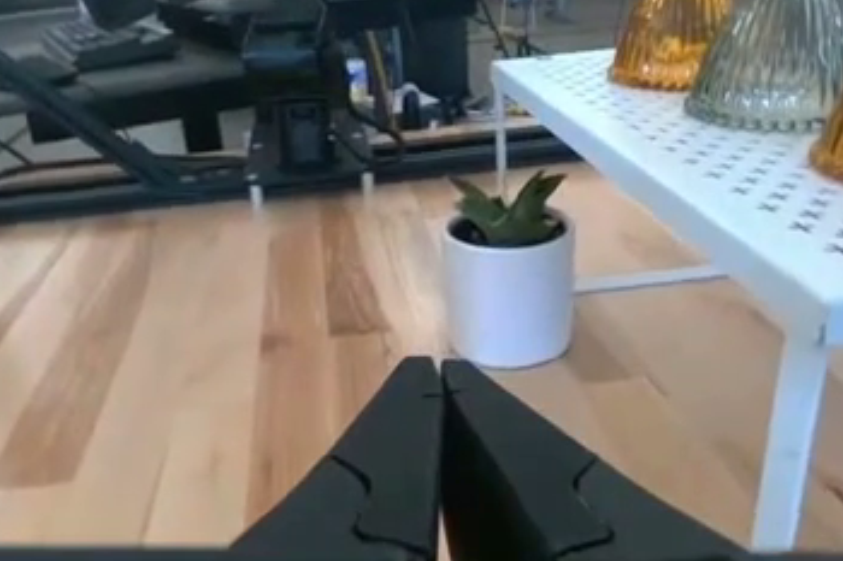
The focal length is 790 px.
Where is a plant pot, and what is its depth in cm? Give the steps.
Pixel: (504, 280)
Opposite edges: (446, 288), (574, 288)
Size in pixels = 574 - 446 = 128 px
True size ≈ 7.0 cm
Distance = focal length * true size / size in pixels = 790 * 7.0 / 128 = 43.2 cm
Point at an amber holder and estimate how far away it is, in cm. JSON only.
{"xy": [682, 8], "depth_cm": 36.9}
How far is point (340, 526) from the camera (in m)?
0.061
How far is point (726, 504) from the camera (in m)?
0.330
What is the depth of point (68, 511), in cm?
35.9
